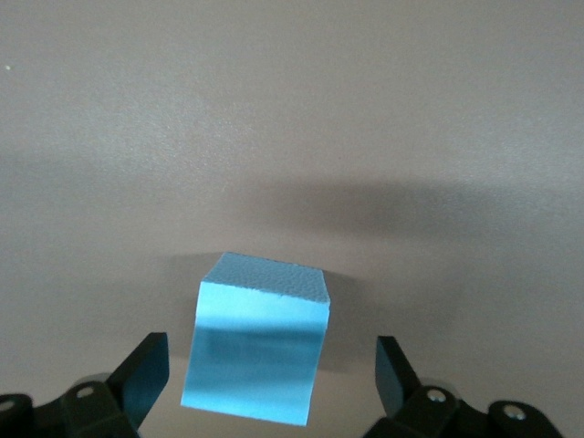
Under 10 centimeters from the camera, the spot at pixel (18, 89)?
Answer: No.
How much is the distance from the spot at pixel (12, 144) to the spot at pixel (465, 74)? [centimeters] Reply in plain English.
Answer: The distance separating the spot at pixel (12, 144) and the spot at pixel (465, 74) is roughly 25.2 centimeters.
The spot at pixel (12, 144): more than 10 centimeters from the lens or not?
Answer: Yes.
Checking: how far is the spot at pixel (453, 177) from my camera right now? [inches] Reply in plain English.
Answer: Looking through the camera, the spot at pixel (453, 177) is about 7.8 inches away.
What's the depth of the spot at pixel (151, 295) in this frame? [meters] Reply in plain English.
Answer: The camera is separated from the spot at pixel (151, 295) by 0.206 meters.
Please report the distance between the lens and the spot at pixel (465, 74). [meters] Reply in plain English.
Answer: From the lens, the spot at pixel (465, 74) is about 0.191 meters away.
